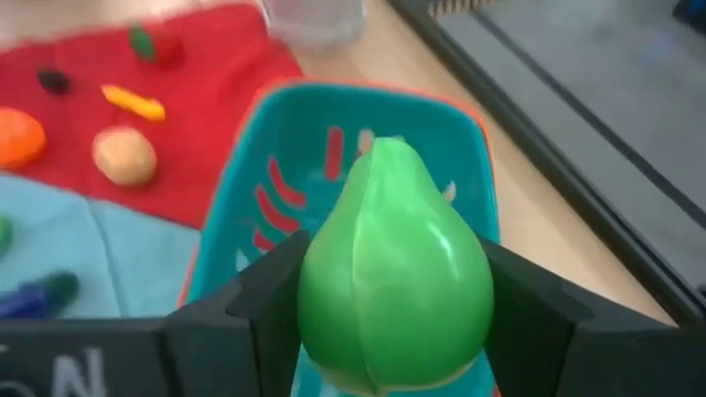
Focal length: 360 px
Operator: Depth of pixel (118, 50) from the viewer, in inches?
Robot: 15.1in or so.
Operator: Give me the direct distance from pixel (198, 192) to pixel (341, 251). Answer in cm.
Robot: I get 27.0cm.
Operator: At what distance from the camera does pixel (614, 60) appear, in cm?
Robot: I'd say 187.9cm.
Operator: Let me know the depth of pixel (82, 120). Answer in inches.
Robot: Roughly 13.2in.
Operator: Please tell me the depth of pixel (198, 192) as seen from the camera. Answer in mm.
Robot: It's about 310mm away.
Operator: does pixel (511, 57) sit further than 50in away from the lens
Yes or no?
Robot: Yes.
